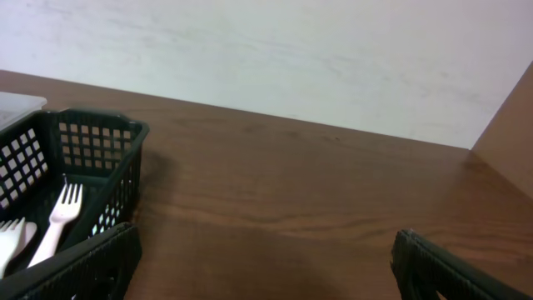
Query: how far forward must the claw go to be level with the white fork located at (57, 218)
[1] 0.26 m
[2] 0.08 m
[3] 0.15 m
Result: 3
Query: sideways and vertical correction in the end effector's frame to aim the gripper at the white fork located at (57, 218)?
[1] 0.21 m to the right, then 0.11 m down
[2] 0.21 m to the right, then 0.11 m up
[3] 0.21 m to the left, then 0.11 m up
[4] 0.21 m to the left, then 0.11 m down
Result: 4
